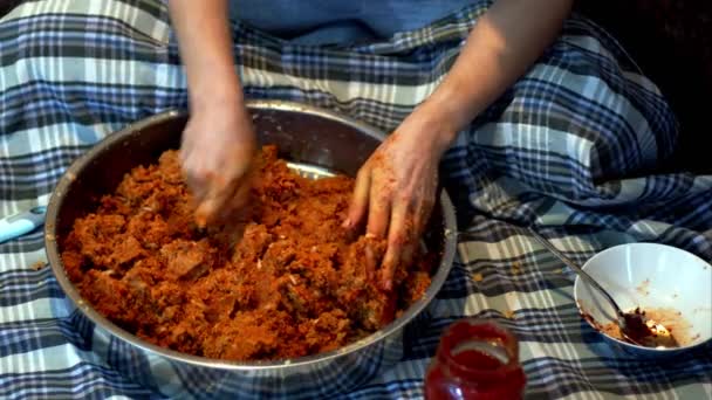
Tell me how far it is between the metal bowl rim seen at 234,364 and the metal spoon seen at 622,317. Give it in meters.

Around 0.39 m.

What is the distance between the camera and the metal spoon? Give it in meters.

Around 1.25 m.

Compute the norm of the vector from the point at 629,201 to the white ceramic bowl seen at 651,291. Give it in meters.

Around 0.11 m.

